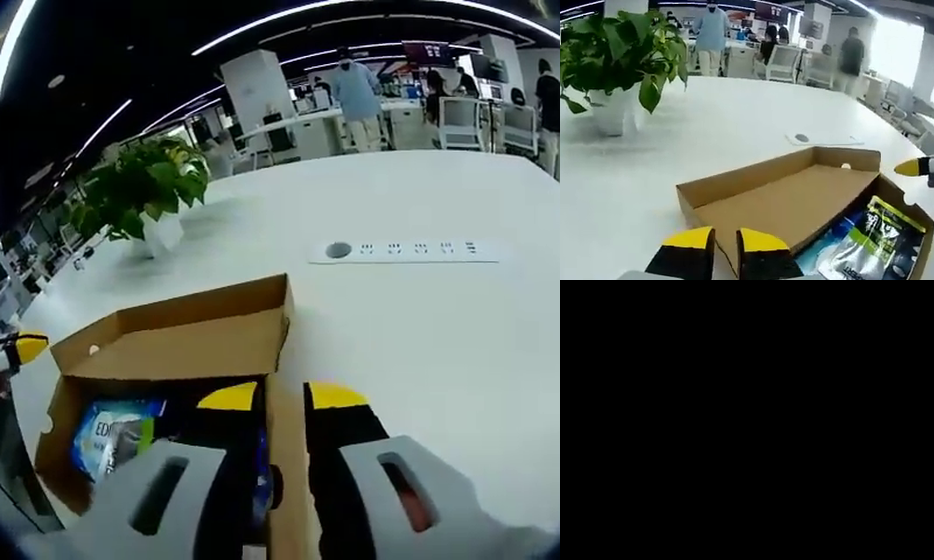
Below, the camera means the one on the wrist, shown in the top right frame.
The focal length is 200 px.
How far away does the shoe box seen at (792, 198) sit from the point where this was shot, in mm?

around 267 millimetres

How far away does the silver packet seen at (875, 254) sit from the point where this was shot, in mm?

around 176 millimetres

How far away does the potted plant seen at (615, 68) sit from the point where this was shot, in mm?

around 282 millimetres

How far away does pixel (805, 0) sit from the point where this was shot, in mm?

around 4607 millimetres

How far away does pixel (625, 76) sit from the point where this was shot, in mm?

around 307 millimetres

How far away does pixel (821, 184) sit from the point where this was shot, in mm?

around 296 millimetres

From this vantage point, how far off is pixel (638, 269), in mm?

around 176 millimetres

